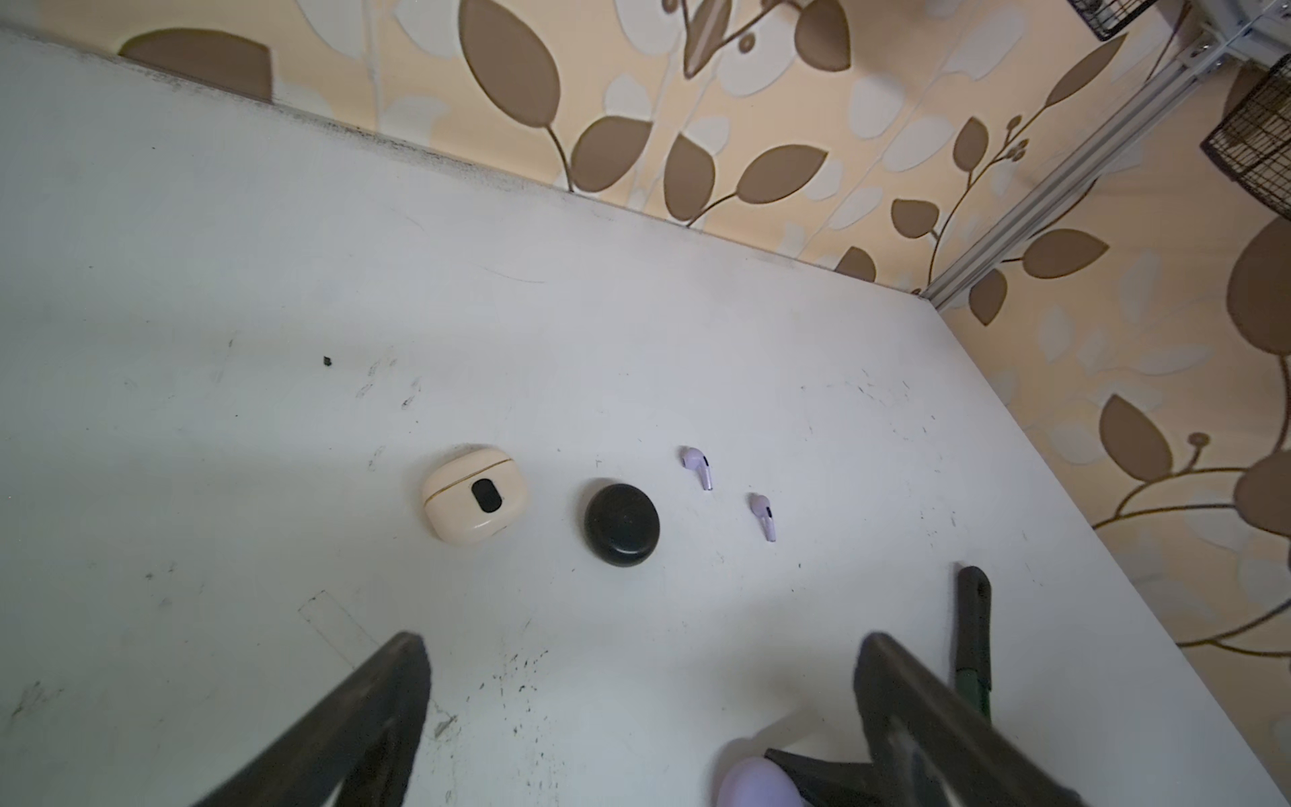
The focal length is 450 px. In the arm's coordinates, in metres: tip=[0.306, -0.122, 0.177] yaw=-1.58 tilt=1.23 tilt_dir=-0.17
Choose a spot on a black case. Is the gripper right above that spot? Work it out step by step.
Black case: pixel (622, 523)
Spot straight below the gripper: (489, 760)
Gap right in the image ≈ 0.052 m
Gap up in the image ≈ 0.109 m
Image right, in the arm's axes = (cos(yaw), sin(yaw)) = (cos(-1.58), sin(-1.58)) = (-0.009, -1.000)
Image up, in the arm's axes = (-sin(yaw), cos(yaw)) = (1.000, -0.009)
Move = gap right × image right + gap up × image up = 0.052 × (-0.009, -1.000) + 0.109 × (1.000, -0.009) = (0.109, -0.053) m
Target = tip + move = (0.306, -0.122) + (0.109, -0.053) = (0.415, -0.175) m
Length of the move = √(0.109² + (-0.053)²) = 0.121 m
Lined up (within 0.02 m)? 0.121 ≥ 0.02, so no
